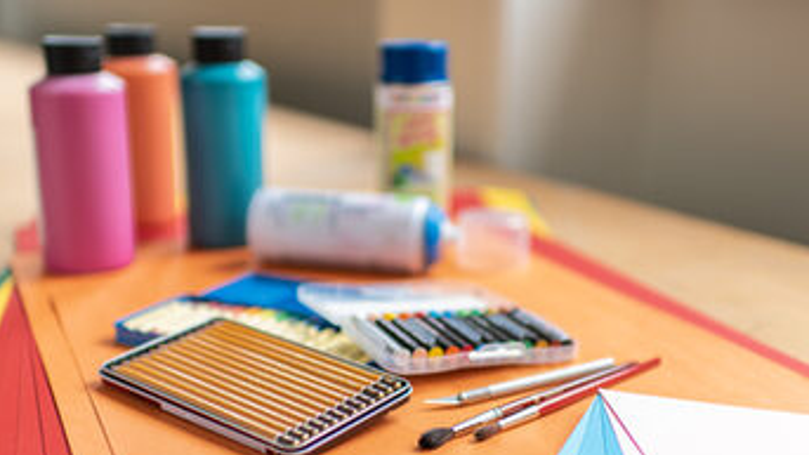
More than 0.084 m wide: is that true of the pink paint bottle at (81,159)? Reply YES or NO.

NO

What's the minimum gripper opening that fits around the teal paint bottle at (222,135)?

roughly 0.062 m

From the orange paint bottle at (149,128), how far is the colored pencil set at (258,387)?

roughly 0.375 m

